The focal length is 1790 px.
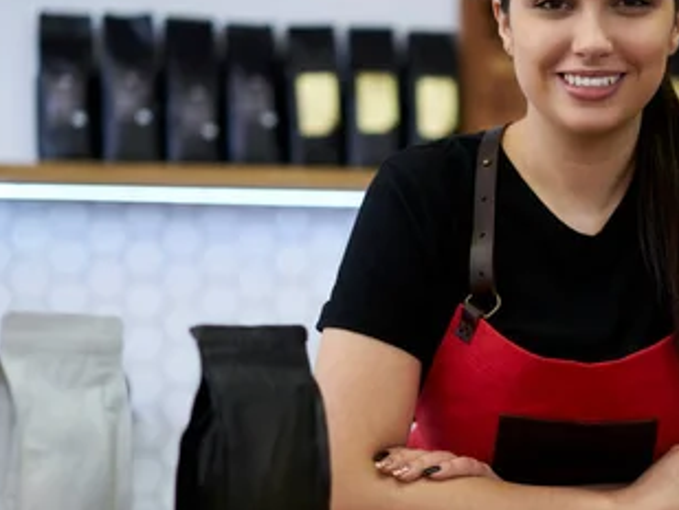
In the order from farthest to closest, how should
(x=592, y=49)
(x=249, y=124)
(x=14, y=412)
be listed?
(x=249, y=124) → (x=592, y=49) → (x=14, y=412)

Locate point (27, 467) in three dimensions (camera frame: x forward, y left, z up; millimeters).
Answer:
(1098, 188, -128)

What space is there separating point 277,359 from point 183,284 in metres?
2.20

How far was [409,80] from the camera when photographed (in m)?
3.21

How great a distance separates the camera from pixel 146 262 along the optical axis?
3.33 m

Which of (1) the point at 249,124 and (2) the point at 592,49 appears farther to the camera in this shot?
(1) the point at 249,124

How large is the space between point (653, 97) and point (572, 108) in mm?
173

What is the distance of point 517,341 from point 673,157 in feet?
0.83

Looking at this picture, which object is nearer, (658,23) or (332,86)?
(658,23)

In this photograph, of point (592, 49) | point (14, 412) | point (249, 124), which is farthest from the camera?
point (249, 124)

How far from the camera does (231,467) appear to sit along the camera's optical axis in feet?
3.63

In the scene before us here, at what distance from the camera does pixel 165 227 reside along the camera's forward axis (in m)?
3.34

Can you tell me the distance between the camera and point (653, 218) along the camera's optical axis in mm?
1776

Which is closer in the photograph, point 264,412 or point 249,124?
point 264,412

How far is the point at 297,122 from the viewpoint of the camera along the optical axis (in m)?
3.15

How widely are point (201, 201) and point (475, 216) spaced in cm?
148

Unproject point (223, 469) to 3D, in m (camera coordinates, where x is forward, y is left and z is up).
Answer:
(1.11, 0.07, -0.13)

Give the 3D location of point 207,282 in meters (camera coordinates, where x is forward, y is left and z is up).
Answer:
(3.35, 0.24, -0.05)

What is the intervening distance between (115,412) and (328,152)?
2034 mm

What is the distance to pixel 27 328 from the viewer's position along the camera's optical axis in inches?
44.3

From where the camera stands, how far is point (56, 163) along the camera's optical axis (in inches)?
120

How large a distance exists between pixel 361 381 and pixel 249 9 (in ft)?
5.75

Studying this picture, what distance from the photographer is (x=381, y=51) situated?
3218 mm
